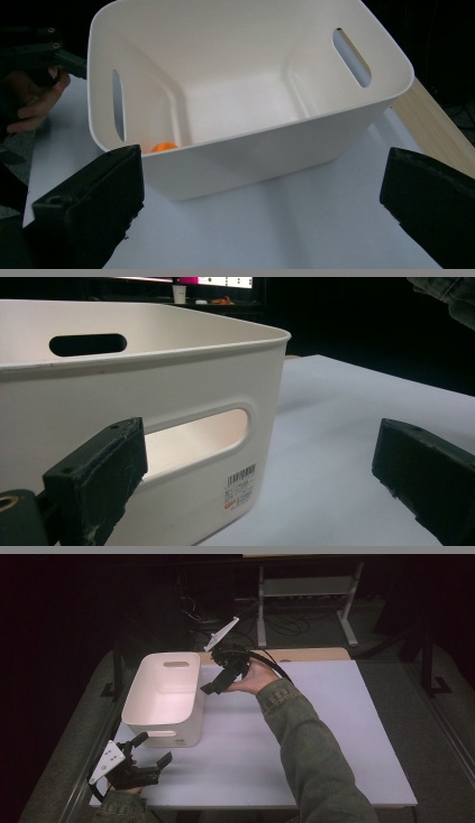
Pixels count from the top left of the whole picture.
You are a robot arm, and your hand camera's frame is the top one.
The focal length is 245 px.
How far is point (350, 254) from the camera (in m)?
0.27
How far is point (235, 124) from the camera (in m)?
0.34
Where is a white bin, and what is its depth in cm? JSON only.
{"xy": [247, 139], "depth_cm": 17.4}
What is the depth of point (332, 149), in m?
0.26
